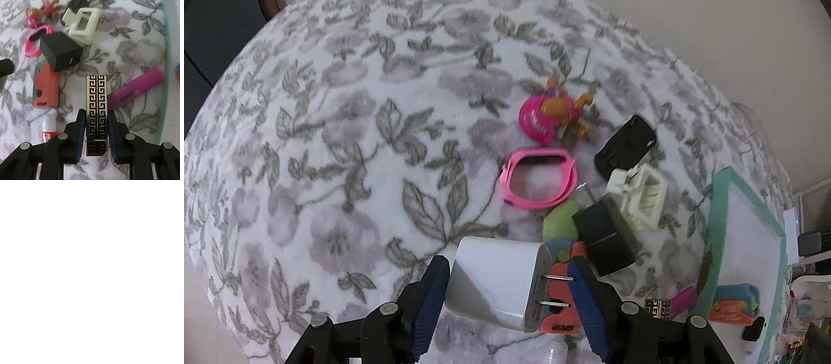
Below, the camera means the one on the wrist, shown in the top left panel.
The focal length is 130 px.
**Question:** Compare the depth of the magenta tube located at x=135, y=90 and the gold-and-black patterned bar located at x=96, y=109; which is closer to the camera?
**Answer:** The gold-and-black patterned bar.

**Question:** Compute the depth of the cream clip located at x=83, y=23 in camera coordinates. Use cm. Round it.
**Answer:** About 17 cm.

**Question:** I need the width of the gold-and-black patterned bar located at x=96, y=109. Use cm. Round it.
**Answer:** About 2 cm.

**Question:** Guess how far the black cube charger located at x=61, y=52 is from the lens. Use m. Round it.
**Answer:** About 0.14 m.

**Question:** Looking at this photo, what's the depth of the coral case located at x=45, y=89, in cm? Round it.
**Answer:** About 16 cm.

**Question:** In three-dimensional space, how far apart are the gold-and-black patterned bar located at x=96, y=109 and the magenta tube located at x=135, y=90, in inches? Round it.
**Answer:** About 2 in.

